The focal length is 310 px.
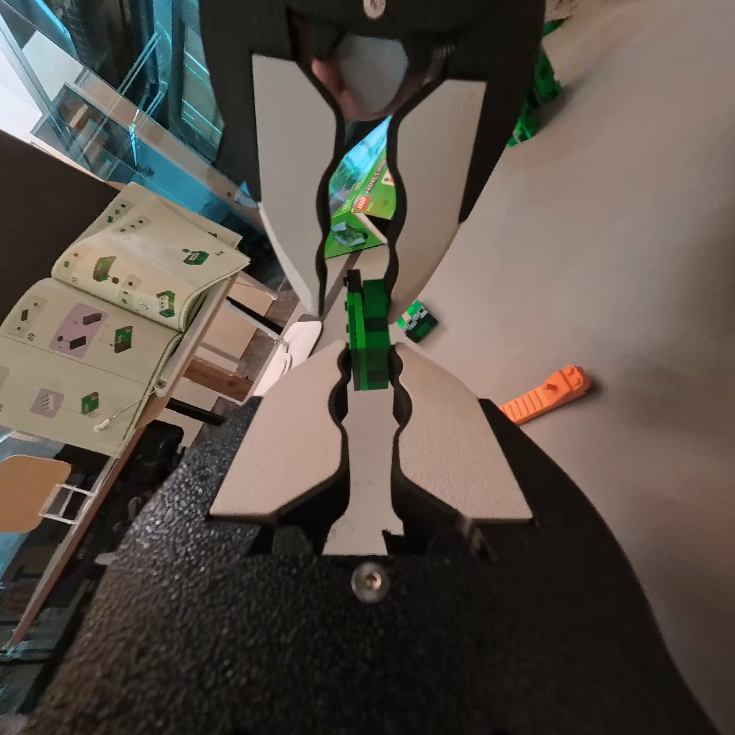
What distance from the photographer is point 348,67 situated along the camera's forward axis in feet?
0.35

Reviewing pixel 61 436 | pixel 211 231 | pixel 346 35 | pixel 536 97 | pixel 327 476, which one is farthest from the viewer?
pixel 211 231

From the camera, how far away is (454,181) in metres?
0.11

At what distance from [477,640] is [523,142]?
444mm

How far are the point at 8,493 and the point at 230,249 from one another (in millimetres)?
1793

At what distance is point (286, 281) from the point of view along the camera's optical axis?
3.84m

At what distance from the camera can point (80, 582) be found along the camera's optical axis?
1.52 m

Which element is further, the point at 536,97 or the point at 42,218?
the point at 42,218

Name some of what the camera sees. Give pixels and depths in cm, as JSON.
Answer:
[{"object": "orange brick separator", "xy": [544, 394], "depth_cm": 19.3}, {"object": "green lego assembly", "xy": [368, 334], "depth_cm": 12.3}, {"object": "grey table", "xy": [596, 239], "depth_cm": 22.4}, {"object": "open instruction booklet", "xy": [111, 302], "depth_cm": 43.3}]

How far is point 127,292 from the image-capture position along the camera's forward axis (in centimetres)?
41.6

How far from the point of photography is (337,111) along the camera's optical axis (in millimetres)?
99

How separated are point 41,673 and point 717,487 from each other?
5.56m

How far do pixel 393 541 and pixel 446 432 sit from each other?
0.19 metres

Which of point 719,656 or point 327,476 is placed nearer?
point 327,476

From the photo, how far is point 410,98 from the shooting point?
3.95 inches

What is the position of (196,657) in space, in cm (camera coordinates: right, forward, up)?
(-2.3, 4.2, -3.9)

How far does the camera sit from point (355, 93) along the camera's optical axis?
11.5 cm

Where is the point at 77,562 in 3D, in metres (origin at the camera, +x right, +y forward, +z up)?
(-1.458, 1.553, -0.984)
